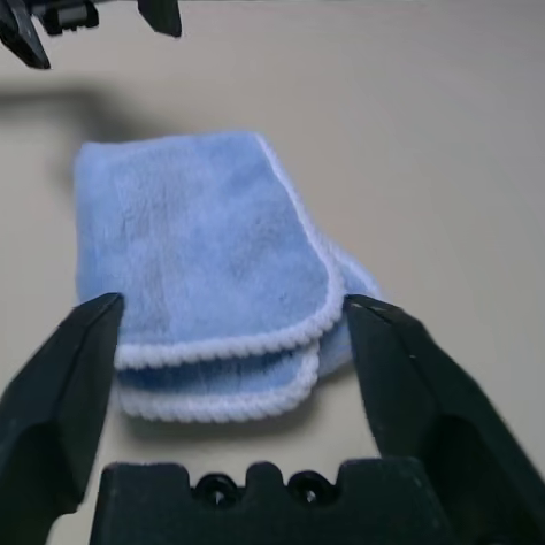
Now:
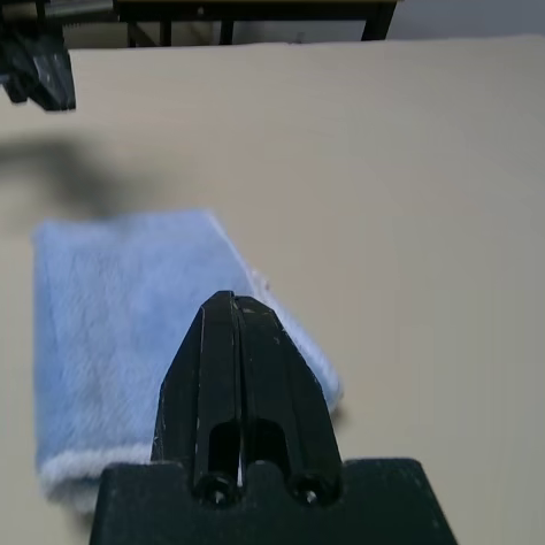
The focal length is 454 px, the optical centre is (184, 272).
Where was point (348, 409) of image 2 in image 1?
hidden
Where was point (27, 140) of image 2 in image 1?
[56, 84]
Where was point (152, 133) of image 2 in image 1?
[181, 84]
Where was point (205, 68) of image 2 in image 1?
[230, 24]
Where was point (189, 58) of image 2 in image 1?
[213, 13]
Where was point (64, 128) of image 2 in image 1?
[93, 74]
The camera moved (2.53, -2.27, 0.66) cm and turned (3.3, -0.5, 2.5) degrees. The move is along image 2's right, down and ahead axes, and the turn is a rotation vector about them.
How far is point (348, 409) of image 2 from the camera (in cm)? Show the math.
Match in image 1: hidden, so can't triangulate
Depth ≈ 24.0 cm
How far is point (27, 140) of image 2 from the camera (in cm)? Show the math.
Match in image 1: (56, 84)
Lens distortion: small
With the camera's turn undone = (56, 84) rotated by (-3.3, 0.5, -2.5) degrees = (56, 120)
Shift in x = 56 − 27 = 29 px
Pixels from centre = 56 − 184 = -128 px
Depth = (focal length × move right − pixels from centre × move ahead) / shift = (454 × 2.53 − (-128) × 0.66) / 29 = (1148.62 − (-84.48)) / 29 = 1233.1 / 29 = 42.5 cm
